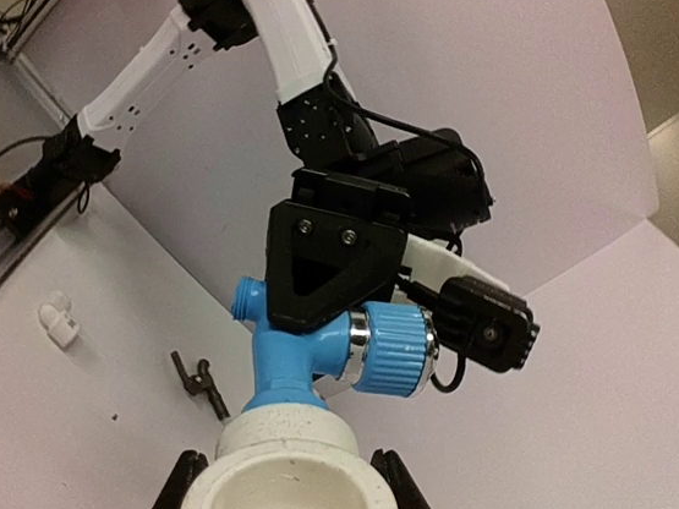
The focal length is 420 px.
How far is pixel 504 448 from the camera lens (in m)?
0.70

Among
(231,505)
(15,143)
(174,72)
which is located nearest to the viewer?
(231,505)

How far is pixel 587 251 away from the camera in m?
0.88

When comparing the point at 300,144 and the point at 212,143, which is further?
the point at 212,143

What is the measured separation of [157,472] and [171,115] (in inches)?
21.83

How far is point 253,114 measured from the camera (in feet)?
2.18

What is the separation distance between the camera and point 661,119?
1.08 metres

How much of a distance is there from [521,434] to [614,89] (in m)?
0.69

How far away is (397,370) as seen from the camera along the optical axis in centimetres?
15.5

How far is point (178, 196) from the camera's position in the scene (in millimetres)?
724

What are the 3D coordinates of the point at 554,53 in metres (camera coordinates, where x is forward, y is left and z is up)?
(0.638, -0.394, 0.361)

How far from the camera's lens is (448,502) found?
0.68m

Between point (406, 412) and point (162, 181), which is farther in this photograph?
point (406, 412)

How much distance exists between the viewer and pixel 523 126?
2.340 feet

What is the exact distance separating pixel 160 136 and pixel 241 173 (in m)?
0.16

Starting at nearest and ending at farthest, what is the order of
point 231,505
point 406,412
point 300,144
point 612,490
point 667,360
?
point 231,505 < point 300,144 < point 612,490 < point 667,360 < point 406,412

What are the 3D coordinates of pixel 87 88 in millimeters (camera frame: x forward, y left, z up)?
(606, 435, 293)

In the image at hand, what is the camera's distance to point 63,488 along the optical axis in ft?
1.10

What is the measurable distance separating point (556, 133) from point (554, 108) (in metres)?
0.05

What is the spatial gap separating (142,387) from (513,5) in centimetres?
84.1

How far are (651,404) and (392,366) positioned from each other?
0.72 meters

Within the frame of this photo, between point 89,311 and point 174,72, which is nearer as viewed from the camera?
point 174,72

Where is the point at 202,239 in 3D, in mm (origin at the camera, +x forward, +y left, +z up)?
(775, 261, 30)
